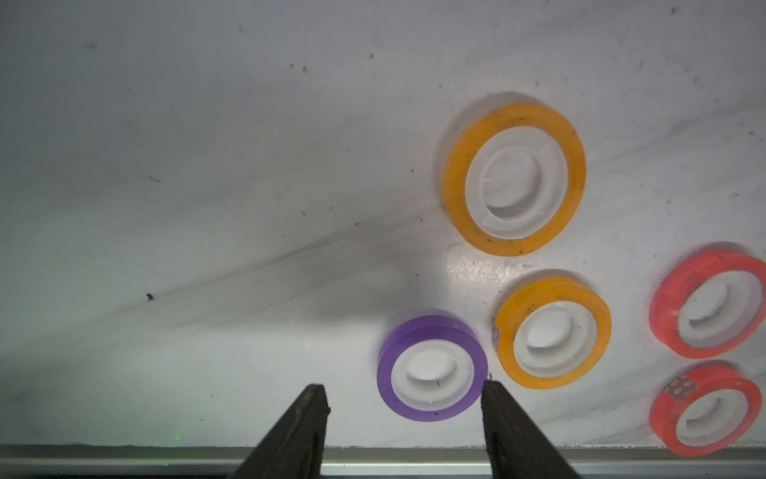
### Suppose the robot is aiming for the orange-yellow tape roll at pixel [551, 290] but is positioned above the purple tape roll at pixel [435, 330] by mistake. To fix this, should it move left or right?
right

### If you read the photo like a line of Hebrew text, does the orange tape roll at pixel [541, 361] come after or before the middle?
before

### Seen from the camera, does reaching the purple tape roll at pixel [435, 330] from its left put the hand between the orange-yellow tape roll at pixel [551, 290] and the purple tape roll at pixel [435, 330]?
no

